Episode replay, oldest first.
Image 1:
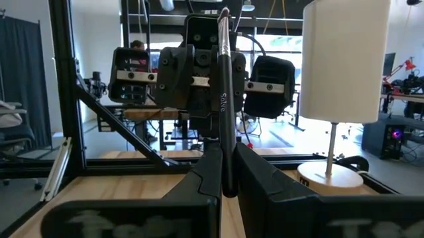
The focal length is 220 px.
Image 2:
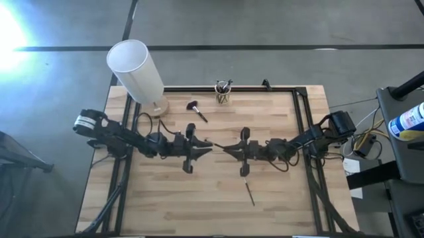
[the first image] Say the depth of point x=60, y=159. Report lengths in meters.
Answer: 0.50 m
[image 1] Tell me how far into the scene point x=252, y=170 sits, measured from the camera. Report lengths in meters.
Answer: 0.07 m
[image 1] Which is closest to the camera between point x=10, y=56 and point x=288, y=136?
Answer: point x=10, y=56
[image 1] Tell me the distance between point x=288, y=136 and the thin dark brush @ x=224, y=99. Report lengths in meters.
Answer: 3.92 m
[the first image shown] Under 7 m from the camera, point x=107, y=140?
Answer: yep
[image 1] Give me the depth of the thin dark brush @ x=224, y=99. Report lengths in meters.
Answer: 0.11 m
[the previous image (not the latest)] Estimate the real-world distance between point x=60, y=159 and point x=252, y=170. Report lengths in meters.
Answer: 0.57 m
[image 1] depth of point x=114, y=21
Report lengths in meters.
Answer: 3.68 m
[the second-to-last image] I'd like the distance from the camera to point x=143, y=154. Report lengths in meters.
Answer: 0.56 m
